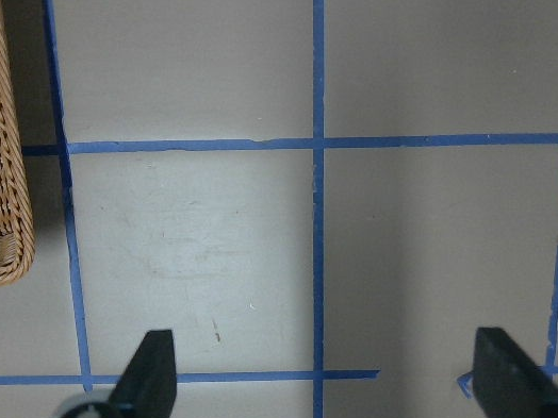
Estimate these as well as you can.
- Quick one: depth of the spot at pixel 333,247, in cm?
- roughly 48.3 centimetres
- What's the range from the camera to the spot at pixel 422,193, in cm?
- roughly 47.2 centimetres
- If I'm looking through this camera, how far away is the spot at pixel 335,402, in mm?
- roughly 515 millimetres
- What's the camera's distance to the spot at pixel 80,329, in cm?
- roughly 50.1 centimetres
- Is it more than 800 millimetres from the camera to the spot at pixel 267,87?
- no
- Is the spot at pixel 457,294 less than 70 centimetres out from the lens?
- yes
